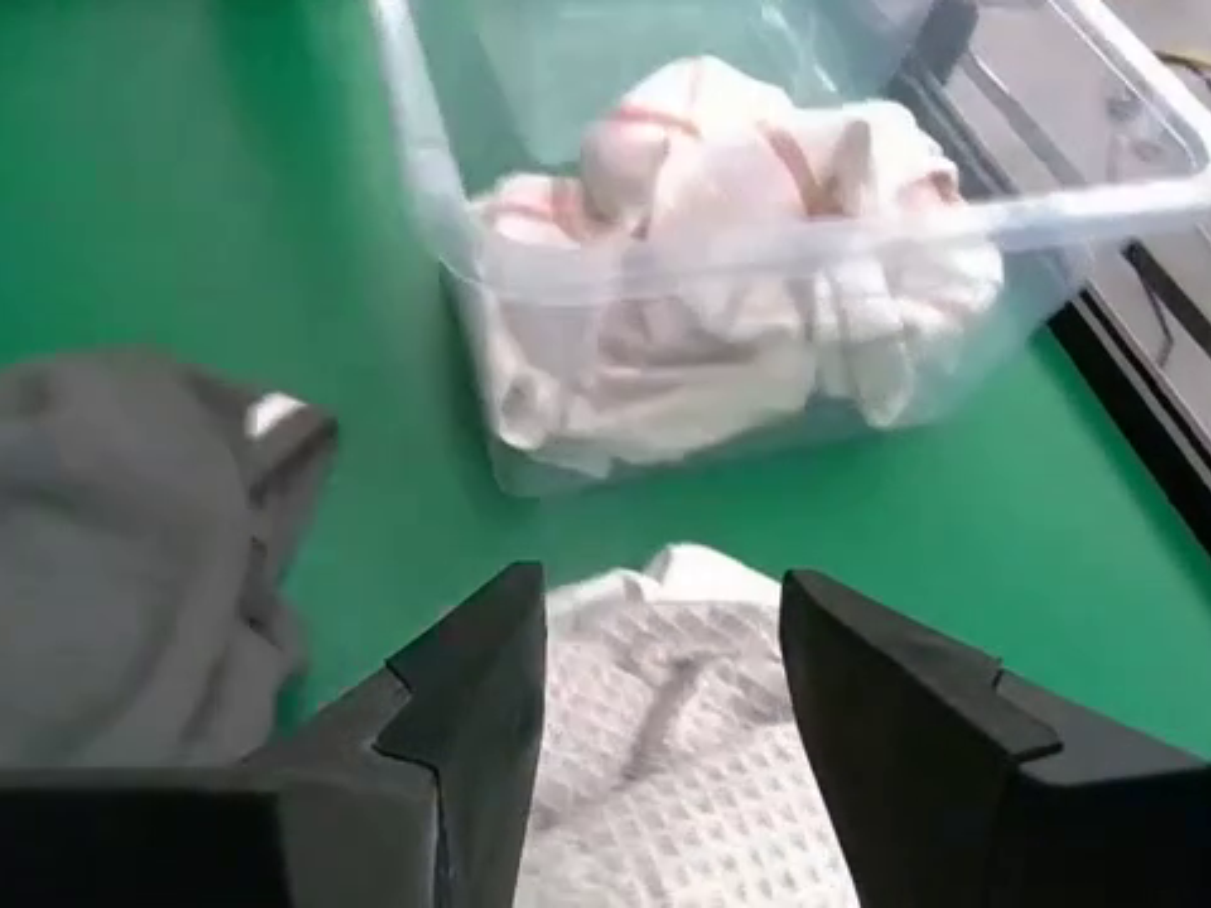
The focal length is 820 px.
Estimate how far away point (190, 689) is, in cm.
22.9
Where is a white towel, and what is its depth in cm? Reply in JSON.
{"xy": [634, 379], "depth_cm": 28.2}
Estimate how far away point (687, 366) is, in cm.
28.3
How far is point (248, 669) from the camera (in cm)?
25.3
